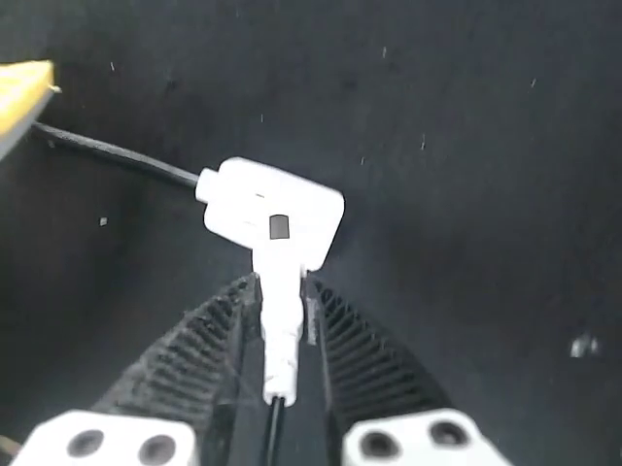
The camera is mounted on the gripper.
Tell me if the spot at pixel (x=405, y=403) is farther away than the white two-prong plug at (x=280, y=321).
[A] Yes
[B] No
B
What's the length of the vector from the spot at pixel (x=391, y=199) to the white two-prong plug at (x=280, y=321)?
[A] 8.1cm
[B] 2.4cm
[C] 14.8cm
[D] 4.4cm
A
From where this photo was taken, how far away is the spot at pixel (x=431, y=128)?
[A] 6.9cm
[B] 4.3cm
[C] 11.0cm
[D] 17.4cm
D
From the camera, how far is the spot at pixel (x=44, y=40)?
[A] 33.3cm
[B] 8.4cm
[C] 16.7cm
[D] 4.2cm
C
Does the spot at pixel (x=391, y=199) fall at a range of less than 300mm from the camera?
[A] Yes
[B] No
A
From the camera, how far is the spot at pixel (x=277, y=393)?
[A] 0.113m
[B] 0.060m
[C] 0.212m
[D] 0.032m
A
